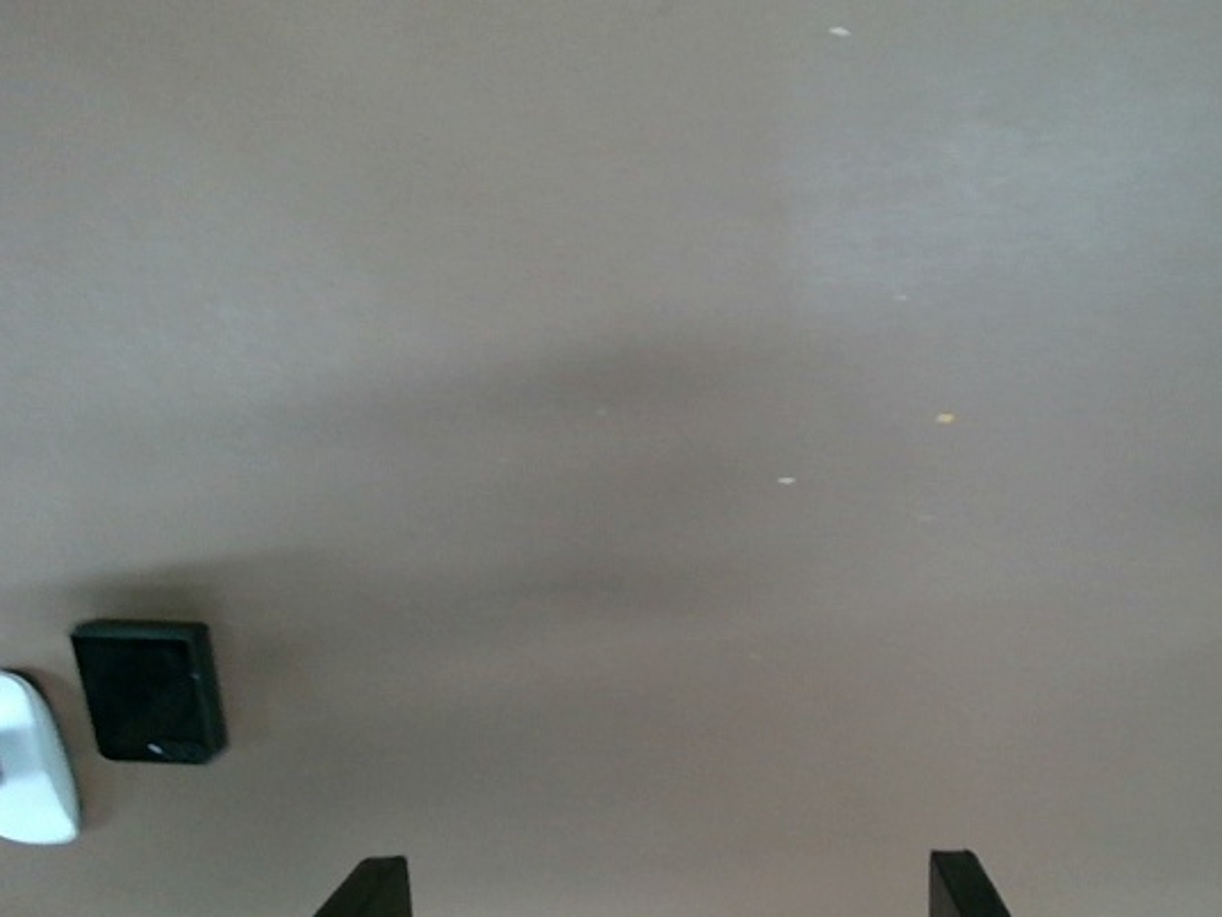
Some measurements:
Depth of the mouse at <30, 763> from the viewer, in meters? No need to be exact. approx. 0.52 m
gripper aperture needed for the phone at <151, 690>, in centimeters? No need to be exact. approx. 8 cm
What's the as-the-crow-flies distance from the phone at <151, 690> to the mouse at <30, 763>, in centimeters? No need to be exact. approx. 11 cm
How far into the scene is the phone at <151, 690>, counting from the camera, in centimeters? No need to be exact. approx. 49 cm
